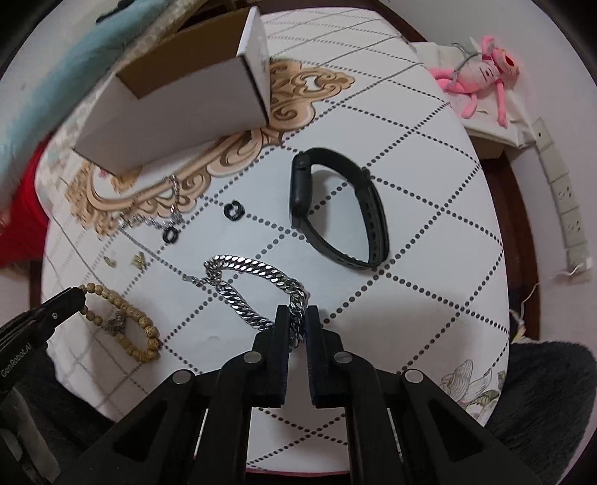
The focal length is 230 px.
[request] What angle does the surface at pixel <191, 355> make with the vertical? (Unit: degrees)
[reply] 90°
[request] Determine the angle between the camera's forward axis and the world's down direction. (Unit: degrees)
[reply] 15°
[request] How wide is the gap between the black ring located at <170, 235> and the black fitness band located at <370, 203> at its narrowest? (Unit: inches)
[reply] 4 inches
